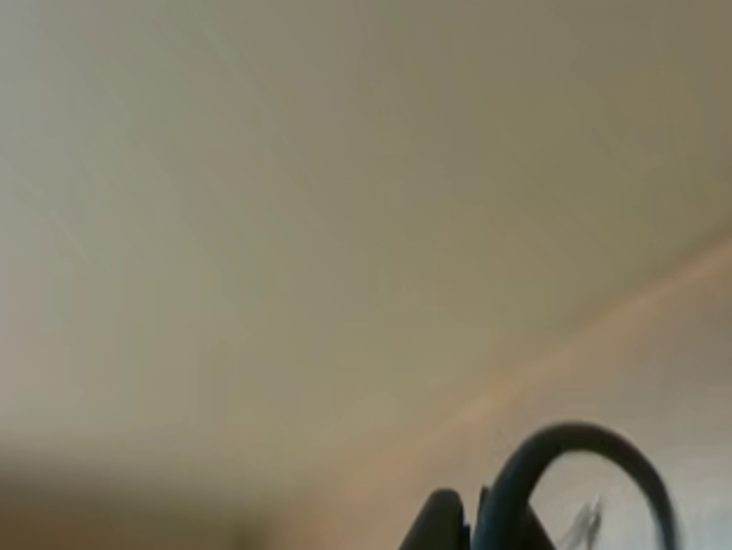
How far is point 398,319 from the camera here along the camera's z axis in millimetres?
645

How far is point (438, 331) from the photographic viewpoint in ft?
2.152

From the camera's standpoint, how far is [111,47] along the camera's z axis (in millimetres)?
432

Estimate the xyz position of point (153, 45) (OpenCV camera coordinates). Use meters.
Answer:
(-0.113, -0.124, 0.426)

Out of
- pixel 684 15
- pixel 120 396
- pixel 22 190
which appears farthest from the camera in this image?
pixel 120 396

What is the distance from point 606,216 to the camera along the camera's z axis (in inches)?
19.67

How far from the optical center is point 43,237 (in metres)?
0.600

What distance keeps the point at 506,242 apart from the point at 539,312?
3.96 inches

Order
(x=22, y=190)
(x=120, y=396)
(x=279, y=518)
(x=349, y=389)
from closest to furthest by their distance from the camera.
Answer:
(x=22, y=190) → (x=349, y=389) → (x=120, y=396) → (x=279, y=518)

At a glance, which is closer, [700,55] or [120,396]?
[700,55]

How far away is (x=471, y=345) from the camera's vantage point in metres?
0.669

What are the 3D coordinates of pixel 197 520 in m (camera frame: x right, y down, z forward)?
(-0.241, 0.360, 1.177)

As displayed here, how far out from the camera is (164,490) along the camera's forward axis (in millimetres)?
1089

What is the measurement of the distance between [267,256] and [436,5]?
0.872 ft

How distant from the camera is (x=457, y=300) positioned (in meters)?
0.609

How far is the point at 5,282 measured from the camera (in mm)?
663

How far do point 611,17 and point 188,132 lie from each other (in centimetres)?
26.1

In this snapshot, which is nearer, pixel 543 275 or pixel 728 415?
pixel 728 415

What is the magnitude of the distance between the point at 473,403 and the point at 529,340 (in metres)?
0.102

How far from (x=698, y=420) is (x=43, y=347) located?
0.588 meters

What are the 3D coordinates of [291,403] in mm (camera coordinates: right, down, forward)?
(-73, 133, 812)

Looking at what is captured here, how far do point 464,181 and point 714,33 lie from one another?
0.180 m

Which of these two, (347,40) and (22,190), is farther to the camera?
(22,190)
